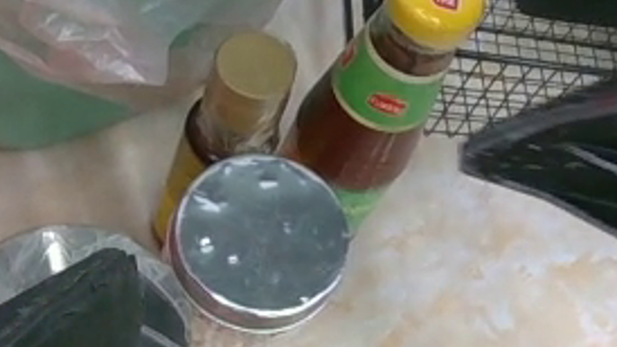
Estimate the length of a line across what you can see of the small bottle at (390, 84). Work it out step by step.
Actual size ≈ 3.8 cm
Edge pixels: (346, 52), (428, 111)
Size in pixels = √((428 − 346)² + (111 − 52)²) = 101 px
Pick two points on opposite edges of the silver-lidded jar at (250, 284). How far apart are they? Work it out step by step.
Actual size ≈ 4.8 cm
Edge pixels: (182, 288), (338, 281)
Size in pixels = √((338 − 182)² + (288 − 281)²) = 156 px
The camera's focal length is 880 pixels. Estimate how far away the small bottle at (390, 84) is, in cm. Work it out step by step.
Distance = focal length × actual size ÷ size in pixels = 880 × 3.8 ÷ 101 = 33.1 cm
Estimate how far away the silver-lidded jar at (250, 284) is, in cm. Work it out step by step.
Distance = focal length × actual size ÷ size in pixels = 880 × 4.8 ÷ 156 = 27.1 cm
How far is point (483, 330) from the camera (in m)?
0.46
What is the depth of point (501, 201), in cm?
49.7
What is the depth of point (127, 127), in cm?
44.6
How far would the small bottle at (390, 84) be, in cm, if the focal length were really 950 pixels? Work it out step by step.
Distance = focal length × actual size ÷ size in pixels = 950 × 3.8 ÷ 101 = 35.7 cm
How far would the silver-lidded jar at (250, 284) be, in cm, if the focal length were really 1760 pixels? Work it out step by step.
Distance = focal length × actual size ÷ size in pixels = 1760 × 4.8 ÷ 156 = 54.2 cm
